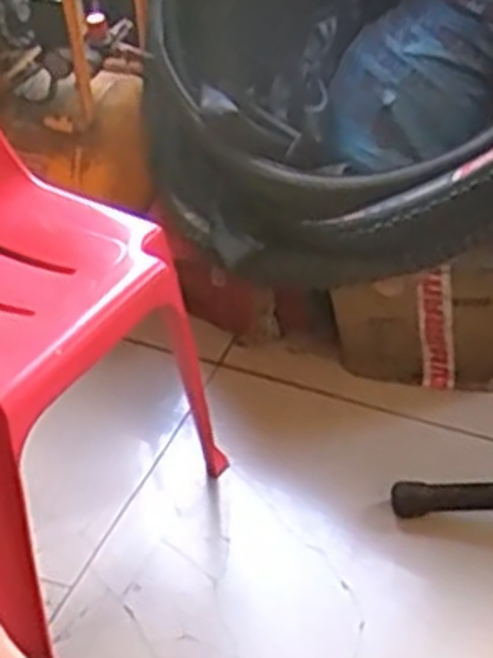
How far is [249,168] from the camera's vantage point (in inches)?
56.34

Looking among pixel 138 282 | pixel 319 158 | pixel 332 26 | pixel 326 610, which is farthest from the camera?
pixel 332 26

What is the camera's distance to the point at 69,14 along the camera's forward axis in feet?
4.882

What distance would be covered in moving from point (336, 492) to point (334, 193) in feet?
1.386

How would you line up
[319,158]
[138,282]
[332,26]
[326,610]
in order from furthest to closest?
[332,26] → [319,158] → [326,610] → [138,282]

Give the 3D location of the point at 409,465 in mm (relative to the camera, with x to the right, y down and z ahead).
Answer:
(231, 192, 1434)

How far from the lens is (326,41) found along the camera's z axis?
1640 millimetres

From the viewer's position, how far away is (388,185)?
1.329m

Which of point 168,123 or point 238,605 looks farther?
point 168,123

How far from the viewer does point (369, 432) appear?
1.503 meters

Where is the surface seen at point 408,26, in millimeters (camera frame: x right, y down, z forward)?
(229, -428, 1405)

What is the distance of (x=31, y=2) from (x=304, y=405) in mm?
755

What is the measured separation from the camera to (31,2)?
1.558 metres

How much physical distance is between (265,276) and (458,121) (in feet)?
1.190

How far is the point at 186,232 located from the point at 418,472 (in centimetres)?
50.9

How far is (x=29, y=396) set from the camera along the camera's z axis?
3.483 feet

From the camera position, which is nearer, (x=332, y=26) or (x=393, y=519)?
(x=393, y=519)

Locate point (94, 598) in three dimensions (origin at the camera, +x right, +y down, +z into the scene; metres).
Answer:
(-0.196, 0.348, 1.334)

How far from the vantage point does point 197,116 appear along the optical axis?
4.908 feet

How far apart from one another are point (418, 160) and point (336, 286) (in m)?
0.210

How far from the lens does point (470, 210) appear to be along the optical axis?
1264 millimetres

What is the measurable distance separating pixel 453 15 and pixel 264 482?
70.9cm
